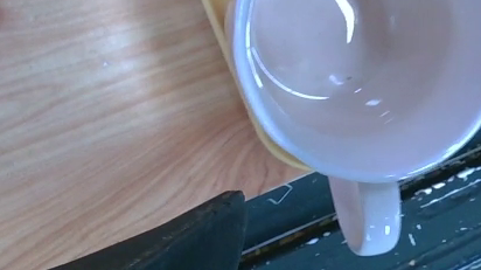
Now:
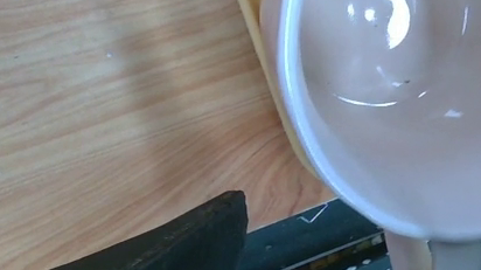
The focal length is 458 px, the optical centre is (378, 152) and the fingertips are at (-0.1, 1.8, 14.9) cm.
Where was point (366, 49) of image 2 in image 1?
[312, 53]
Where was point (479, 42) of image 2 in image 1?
[401, 44]
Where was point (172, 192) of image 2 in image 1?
[159, 176]
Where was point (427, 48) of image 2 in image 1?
[363, 51]
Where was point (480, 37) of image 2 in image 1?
[402, 40]
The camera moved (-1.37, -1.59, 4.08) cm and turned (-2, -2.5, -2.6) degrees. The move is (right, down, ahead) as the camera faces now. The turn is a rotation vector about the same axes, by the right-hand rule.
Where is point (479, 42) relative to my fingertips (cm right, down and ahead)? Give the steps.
Same point in image 1: (401, 44)
Lens distortion: small
With the camera's turn undone = (401, 44) rotated by (2, 2.5, 2.6) degrees = (427, 28)
Parallax in x = 427 - 479 = -52 px
Pixels from centre = 427 - 378 = 49 px
Depth = (focal length * move right - pixels from centre * move ahead) / parallax = (458 * (-1.37) - 49 * 4.08) / (-52) = (-627.46 - 199.92) / (-52) = -827.38 / (-52) = 15.9 cm
Right of the camera = (x - centre x) * depth / focal length = (479 - 378) * 15.9 / 458 = 3.5 cm
Down from the camera = (y - centre y) * depth / focal length = (42 - 152) * 15.9 / 458 = -3.8 cm
Offset = (right, down, depth) - fingertips = (3.5, -3.8, 15.9) - (-0.1, 1.8, 14.9) = (3.6, -5.6, 1.0) cm
Between the fingers? no
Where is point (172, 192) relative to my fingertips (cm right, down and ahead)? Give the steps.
Same point in image 1: (159, 176)
Lens distortion: small
With the camera's turn undone = (159, 176) rotated by (2, 2.5, 2.6) degrees = (183, 150)
Parallax in y = 150 - 192 = -42 px
Pixels from centre = 150 - 152 = -2 px
Depth = (focal length * move down - pixels from centre * move ahead) / parallax = (458 * (-1.59) - (-2) * 4.08) / (-42) = (-728.22 - (-8.16)) / (-42) = -720.06 / (-42) = 17.1 cm
Right of the camera = (x - centre x) * depth / focal length = (172 - 378) * 17.1 / 458 = -7.7 cm
Down from the camera = (y - centre y) * depth / focal length = (192 - 152) * 17.1 / 458 = 1.5 cm
Offset = (right, down, depth) - fingertips = (-7.7, 1.5, 17.1) - (-0.1, 1.8, 14.9) = (-7.6, -0.3, 2.2) cm
Between the fingers? no
